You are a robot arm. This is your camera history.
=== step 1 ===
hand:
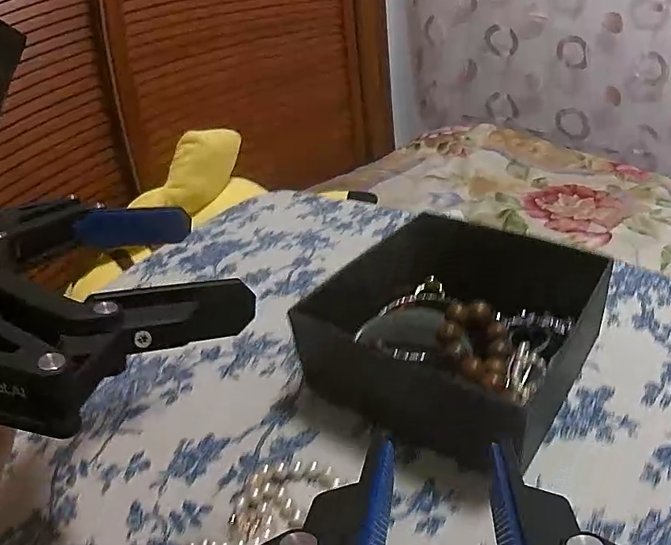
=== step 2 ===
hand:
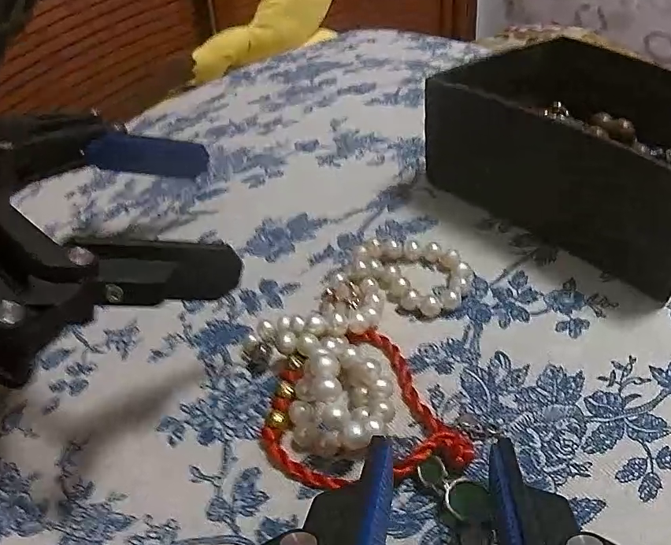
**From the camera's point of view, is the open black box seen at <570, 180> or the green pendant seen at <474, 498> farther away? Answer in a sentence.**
My answer is the open black box.

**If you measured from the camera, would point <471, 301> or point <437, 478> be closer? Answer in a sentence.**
Point <437, 478> is the nearer one.

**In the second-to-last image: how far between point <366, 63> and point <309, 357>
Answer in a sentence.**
I get 52.1 inches.

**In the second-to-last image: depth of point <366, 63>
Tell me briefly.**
Somewhere near 54.3 inches.

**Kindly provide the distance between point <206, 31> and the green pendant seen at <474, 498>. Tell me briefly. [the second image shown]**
Roughly 38.1 inches.

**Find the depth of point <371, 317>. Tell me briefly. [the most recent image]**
Somewhere near 6.6 inches.

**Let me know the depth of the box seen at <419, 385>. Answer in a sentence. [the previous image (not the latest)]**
The depth is 7.7 inches.

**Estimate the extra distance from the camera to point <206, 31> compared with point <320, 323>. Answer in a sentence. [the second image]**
My estimate is 27.5 inches.

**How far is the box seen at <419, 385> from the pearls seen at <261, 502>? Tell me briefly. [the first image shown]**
About 3.6 inches.

